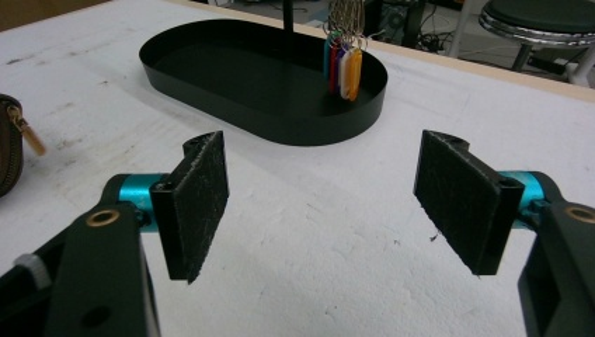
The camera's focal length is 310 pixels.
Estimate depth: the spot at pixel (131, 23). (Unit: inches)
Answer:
The camera is 19.9 inches from the spot at pixel (131, 23).
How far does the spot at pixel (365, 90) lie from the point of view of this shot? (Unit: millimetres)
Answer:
It's 322 millimetres away.
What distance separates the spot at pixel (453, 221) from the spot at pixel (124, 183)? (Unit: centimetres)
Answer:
Somewhere around 9.4 centimetres.
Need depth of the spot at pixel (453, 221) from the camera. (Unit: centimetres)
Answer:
It's roughly 8.9 centimetres from the lens.
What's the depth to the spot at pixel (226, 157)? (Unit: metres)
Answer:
Maybe 0.255 metres.
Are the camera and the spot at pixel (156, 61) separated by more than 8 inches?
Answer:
yes
